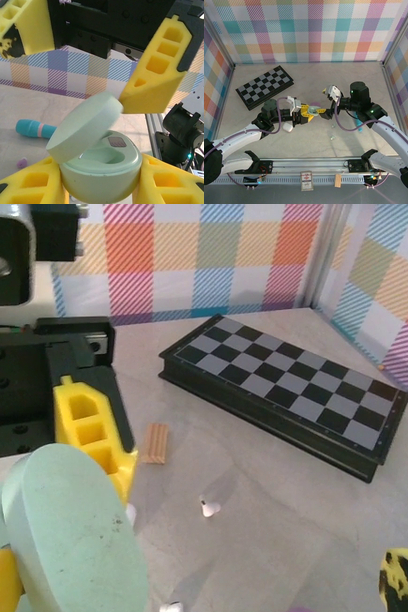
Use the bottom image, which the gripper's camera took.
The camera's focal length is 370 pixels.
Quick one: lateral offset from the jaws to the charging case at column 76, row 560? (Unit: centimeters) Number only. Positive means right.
-3.3

